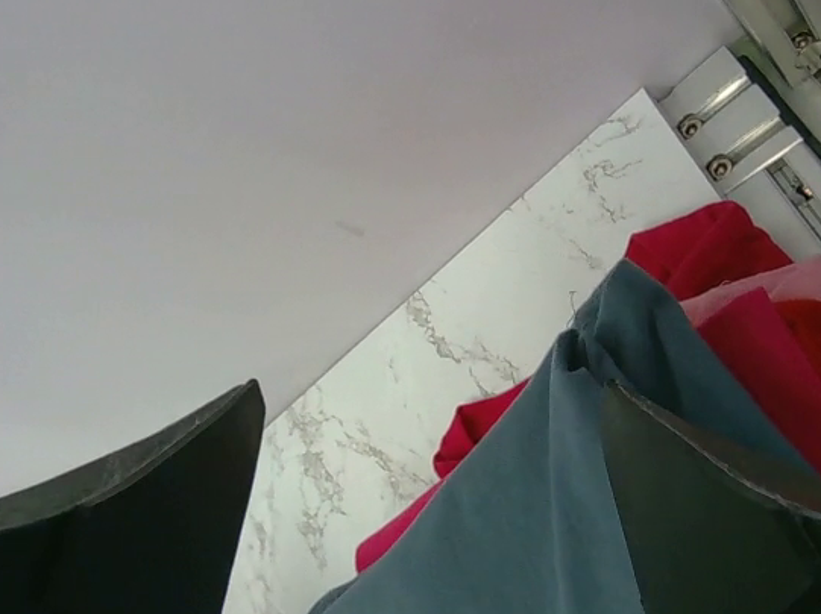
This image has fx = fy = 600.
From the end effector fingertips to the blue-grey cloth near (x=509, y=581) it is 0.10 metres.
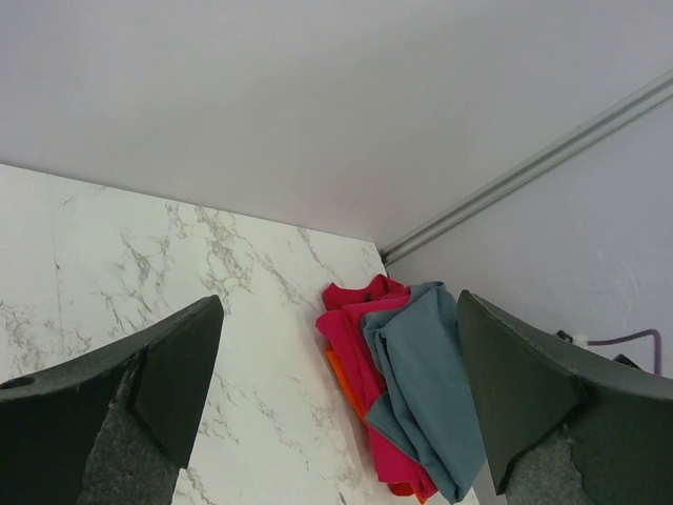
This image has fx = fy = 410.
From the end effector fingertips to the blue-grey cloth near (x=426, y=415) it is 0.32 metres.
